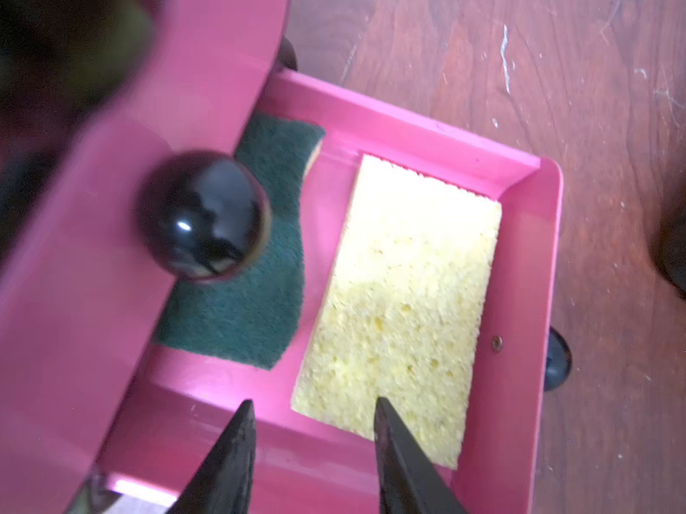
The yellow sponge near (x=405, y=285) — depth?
about 5.6 inches

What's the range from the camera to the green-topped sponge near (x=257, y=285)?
about 4.9 inches

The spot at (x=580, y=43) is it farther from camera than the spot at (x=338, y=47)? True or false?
true

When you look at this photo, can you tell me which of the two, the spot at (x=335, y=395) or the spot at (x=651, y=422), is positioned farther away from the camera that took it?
the spot at (x=651, y=422)

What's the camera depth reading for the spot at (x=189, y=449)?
about 4.6 inches

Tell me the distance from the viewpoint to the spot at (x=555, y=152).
about 7.9 inches

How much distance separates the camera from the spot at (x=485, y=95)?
about 7.9 inches

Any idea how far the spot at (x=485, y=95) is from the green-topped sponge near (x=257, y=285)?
about 7.5 inches

